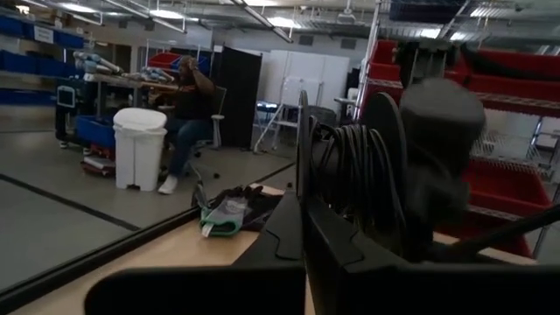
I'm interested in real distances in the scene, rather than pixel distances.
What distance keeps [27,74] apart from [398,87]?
5.03 meters

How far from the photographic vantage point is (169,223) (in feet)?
1.73

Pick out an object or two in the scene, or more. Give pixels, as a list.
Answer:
- small coil (350, 176)

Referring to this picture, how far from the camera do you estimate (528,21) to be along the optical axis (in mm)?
3118

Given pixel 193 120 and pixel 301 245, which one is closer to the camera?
pixel 301 245

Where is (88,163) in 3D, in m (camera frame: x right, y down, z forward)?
(-1.994, 0.036, 2.901)

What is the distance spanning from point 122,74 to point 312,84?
2.73m

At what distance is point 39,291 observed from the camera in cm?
33.0

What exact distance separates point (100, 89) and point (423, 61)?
3694mm

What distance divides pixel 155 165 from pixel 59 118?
5.561 feet

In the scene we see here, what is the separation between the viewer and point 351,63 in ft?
14.57

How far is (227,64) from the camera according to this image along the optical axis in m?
4.07

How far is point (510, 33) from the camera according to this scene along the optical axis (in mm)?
3174

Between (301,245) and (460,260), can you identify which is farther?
(460,260)

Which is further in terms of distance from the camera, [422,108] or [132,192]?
[132,192]

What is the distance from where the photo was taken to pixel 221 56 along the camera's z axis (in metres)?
4.04

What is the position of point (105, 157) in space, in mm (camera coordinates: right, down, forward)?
(-1855, -19, 2957)

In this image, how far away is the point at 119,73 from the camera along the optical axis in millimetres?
3362
